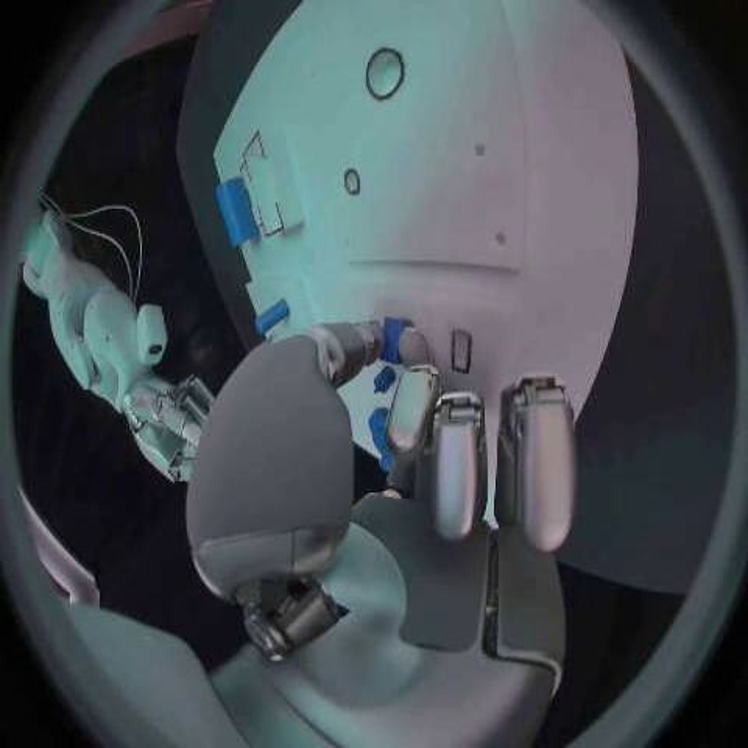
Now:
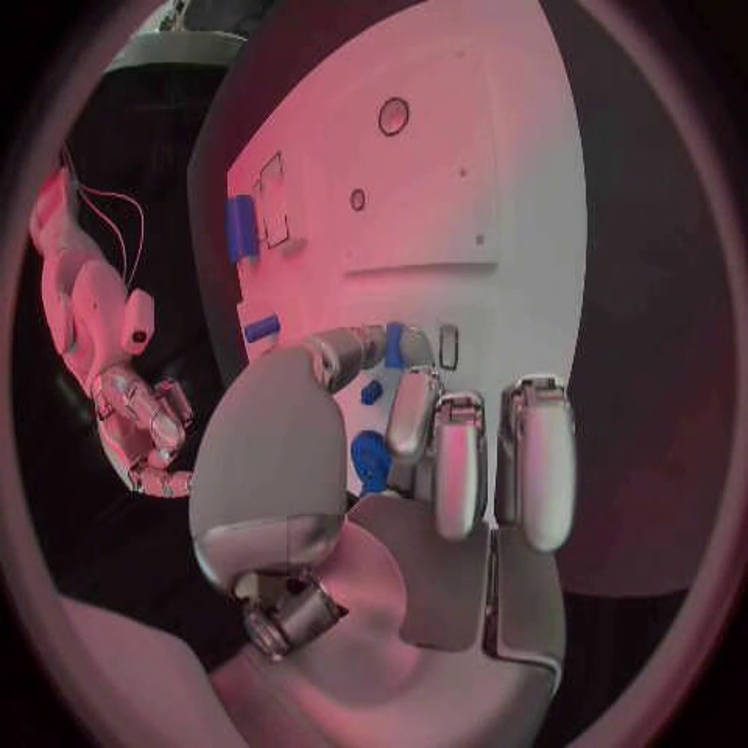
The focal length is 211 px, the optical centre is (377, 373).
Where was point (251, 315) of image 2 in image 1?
[261, 299]
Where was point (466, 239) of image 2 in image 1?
[485, 235]
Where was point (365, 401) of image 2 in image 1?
[377, 388]
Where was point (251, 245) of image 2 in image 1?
[250, 229]
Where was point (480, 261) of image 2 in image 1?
[500, 263]
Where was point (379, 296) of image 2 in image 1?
[386, 290]
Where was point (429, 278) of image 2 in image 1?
[440, 275]
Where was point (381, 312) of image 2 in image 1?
[387, 304]
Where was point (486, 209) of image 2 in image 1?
[510, 199]
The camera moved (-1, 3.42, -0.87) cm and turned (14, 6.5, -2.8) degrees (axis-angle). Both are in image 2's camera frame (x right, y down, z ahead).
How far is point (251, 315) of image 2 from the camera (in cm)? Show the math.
Match in image 1: (261, 299)
Lens distortion: too large to triangulate
Depth by eye ~ 26.3 cm
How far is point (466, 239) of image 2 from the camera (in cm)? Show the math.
Match in image 1: (485, 235)
Lens distortion: too large to triangulate
Depth by eye ~ 10.4 cm
